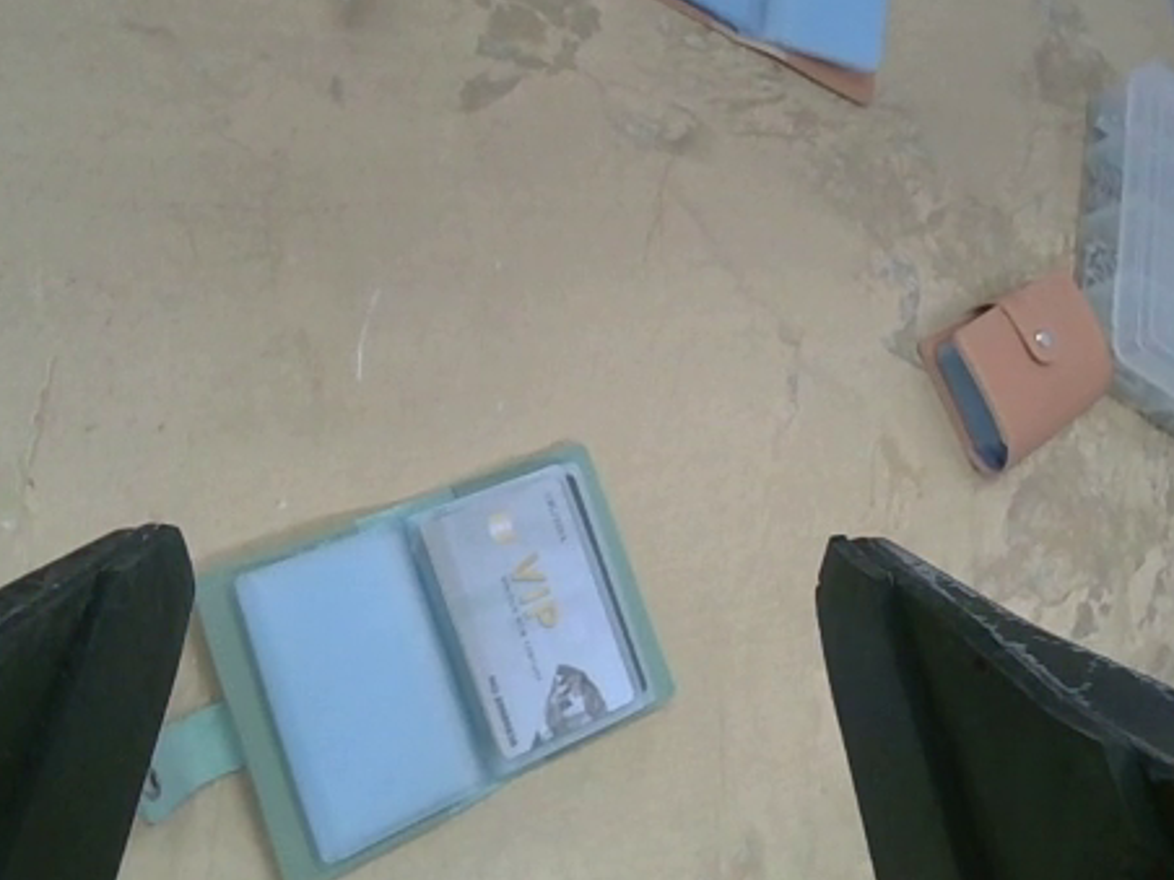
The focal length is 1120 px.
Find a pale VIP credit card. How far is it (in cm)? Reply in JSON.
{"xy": [531, 608], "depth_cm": 39.9}
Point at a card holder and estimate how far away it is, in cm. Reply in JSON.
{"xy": [1022, 369], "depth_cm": 54.8}
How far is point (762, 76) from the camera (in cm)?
55.1
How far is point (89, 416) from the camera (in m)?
0.36
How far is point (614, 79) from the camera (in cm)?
50.3
